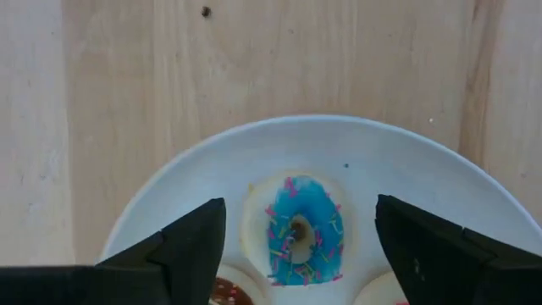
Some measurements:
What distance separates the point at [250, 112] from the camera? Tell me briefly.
Roughly 128 mm.
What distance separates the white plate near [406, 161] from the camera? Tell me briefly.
Roughly 110 mm.
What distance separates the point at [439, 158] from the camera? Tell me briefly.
Roughly 103 mm.
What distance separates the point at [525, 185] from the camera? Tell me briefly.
Roughly 117 mm.
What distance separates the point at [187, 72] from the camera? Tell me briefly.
Roughly 129 mm.
